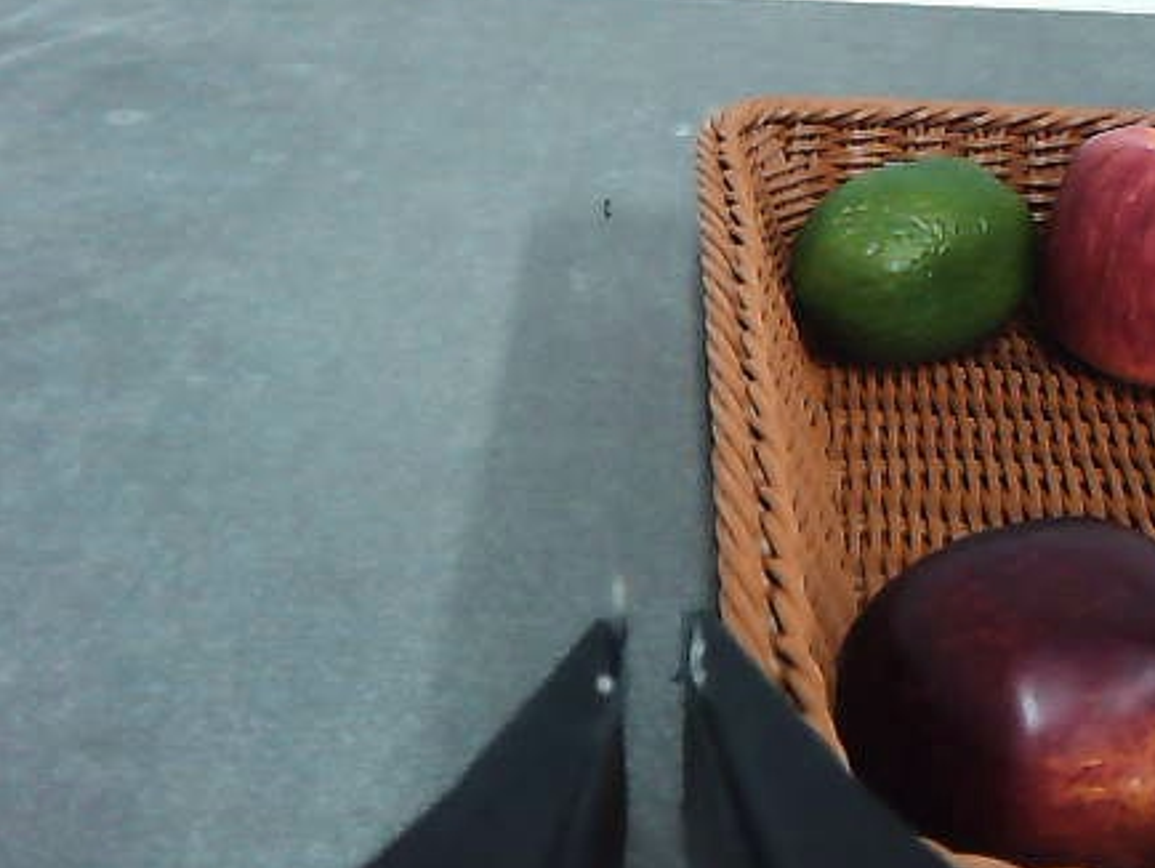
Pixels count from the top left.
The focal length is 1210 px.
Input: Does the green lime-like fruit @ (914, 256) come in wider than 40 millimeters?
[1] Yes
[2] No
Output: [1] Yes
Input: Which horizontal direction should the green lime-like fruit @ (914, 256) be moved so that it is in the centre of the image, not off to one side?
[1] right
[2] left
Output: [2] left
